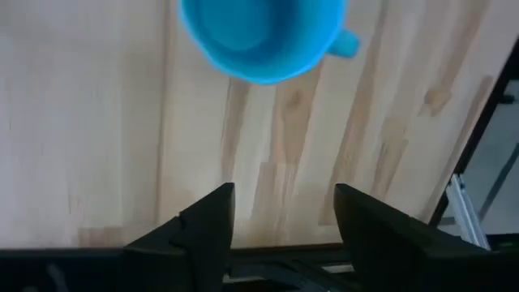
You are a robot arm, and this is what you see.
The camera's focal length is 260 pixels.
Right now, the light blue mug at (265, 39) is 0.152 meters from the gripper tips.
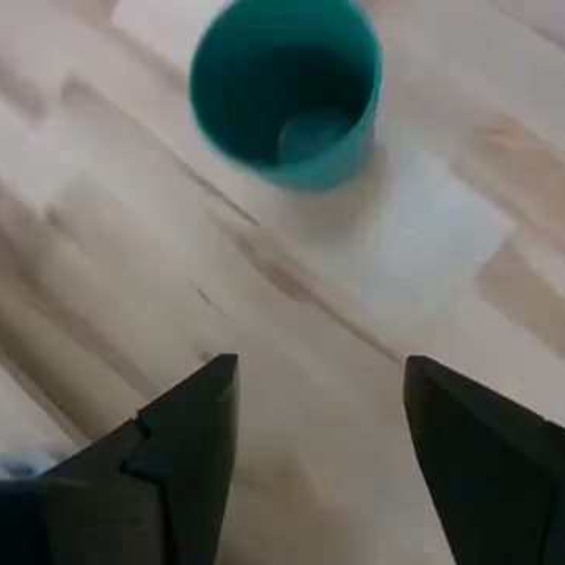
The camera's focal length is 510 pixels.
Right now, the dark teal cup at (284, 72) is 0.200 meters from the gripper tips.
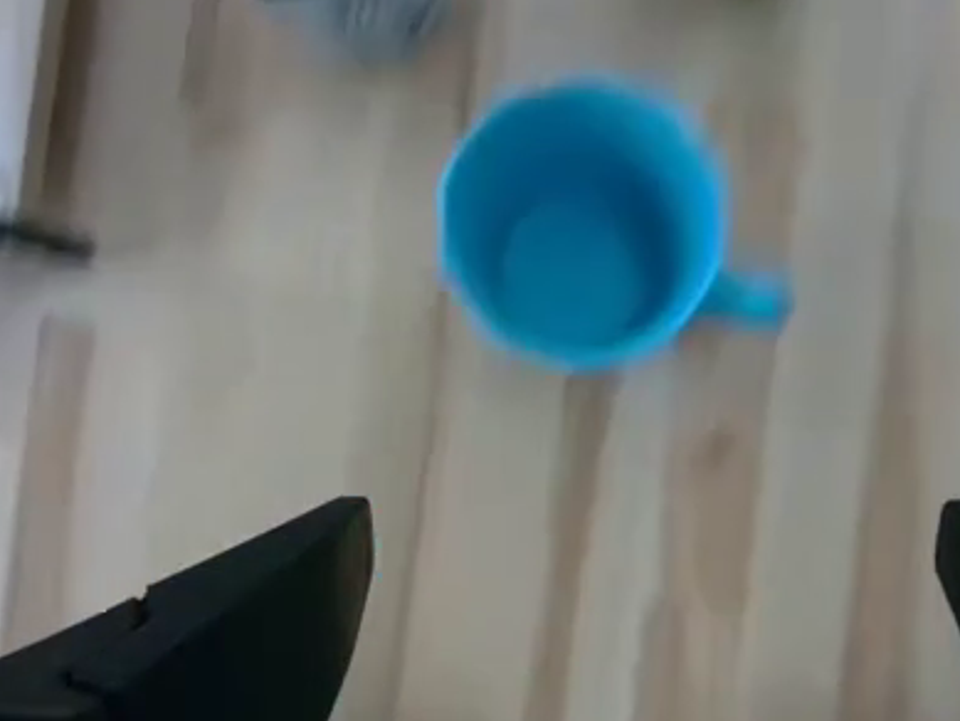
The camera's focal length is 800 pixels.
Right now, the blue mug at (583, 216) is 0.240 meters from the gripper tips.
